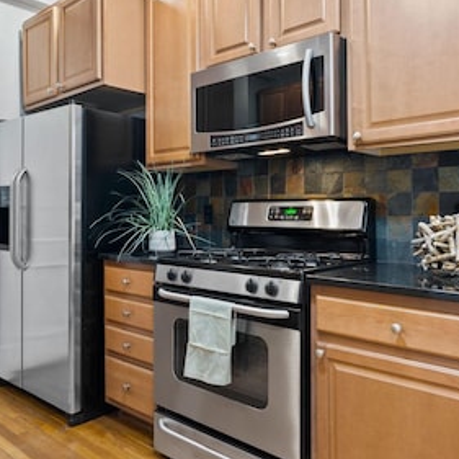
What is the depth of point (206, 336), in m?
2.053
